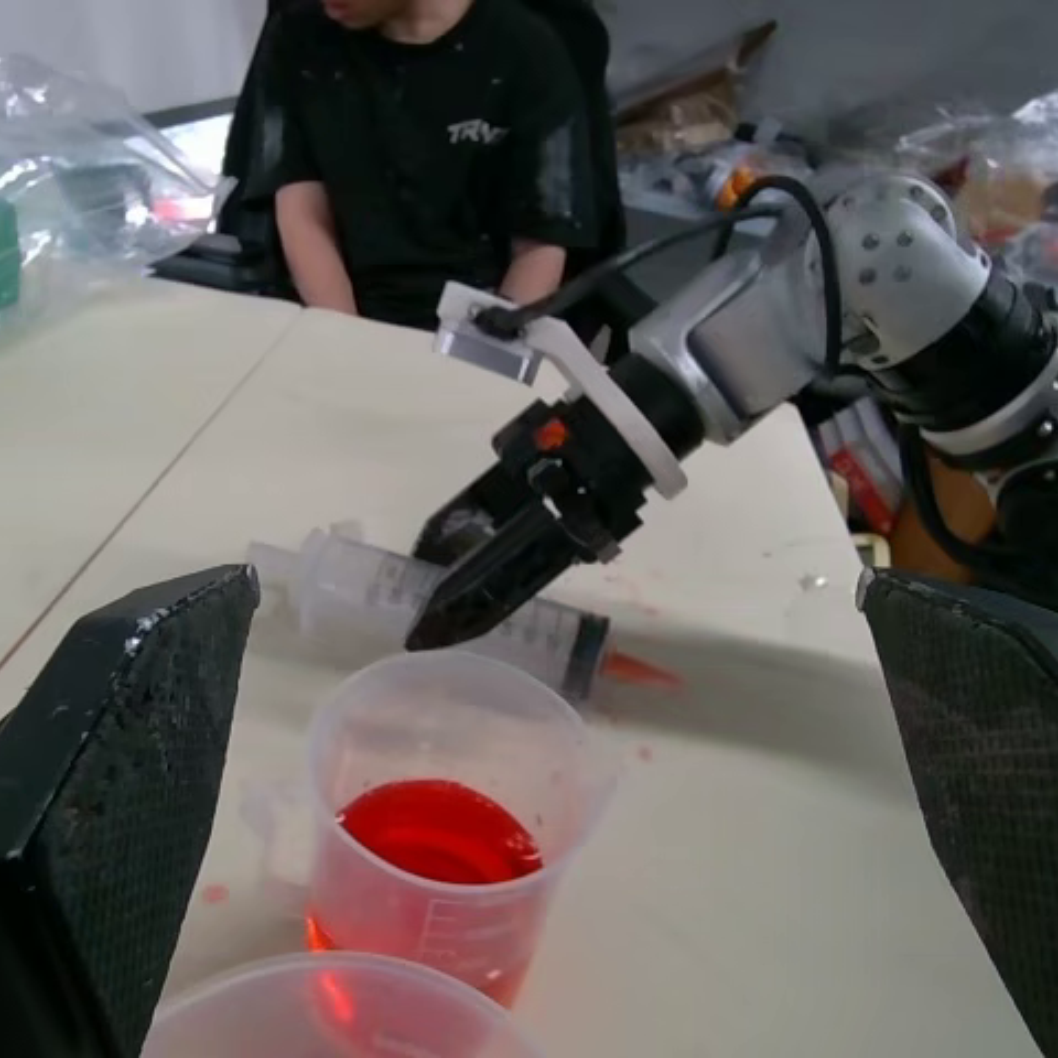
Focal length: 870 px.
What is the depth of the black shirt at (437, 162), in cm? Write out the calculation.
Physical span ≈ 38.4 cm
Edge pixels: (272, 165), (587, 161)
Span in pixels = √((587 - 272)² + (165 - 161)²) = 315 px
Distance = focal length × physical span / span in pixels = 870 × 38.4 / 315 = 106.1 cm
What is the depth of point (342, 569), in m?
0.36
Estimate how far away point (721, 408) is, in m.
0.33
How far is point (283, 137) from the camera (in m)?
1.06
